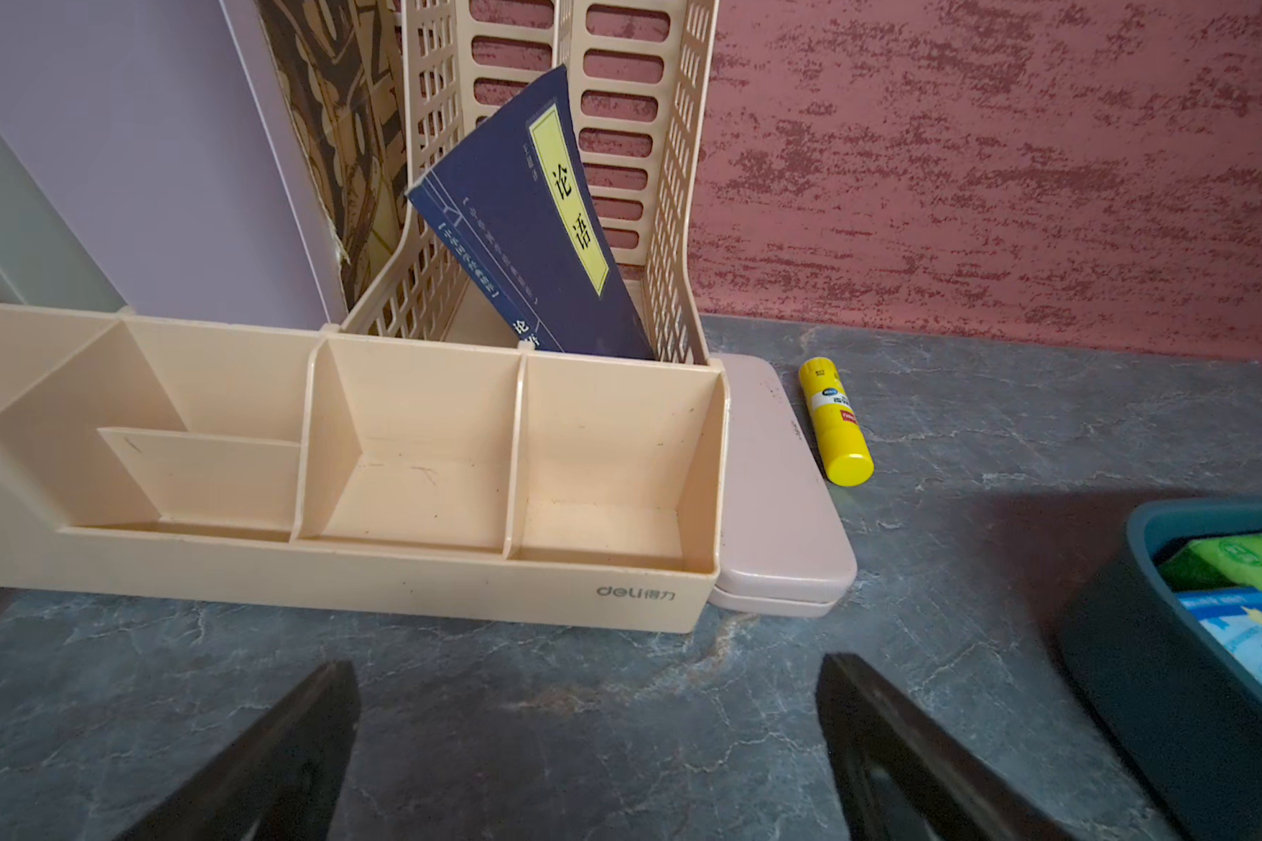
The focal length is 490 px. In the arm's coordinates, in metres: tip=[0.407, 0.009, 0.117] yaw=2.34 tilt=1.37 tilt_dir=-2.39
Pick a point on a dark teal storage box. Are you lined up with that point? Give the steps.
Dark teal storage box: at (1156, 704)
Where the gripper would land if it went straight down: (559, 837)
Gap right in the image: about 0.217 m
Gap up in the image: about 0.033 m
Image right, in the arm's axes = (cos(yaw), sin(yaw)) = (cos(2.34), sin(2.34)) = (-0.696, 0.718)
Image up, in the arm's axes = (-sin(yaw), cos(yaw)) = (-0.718, -0.696)
Move = gap right * image right + gap up * image up = 0.217 * (-0.696, 0.718) + 0.033 * (-0.718, -0.696) = (-0.175, 0.133) m
New position = tip + move = (0.407, 0.009) + (-0.175, 0.133) = (0.232, 0.142) m
Distance to move = sqrt((-0.175)^2 + 0.133^2) = 0.220 m
Lined up (within 0.02 m)? 0.220 >= 0.02, so no
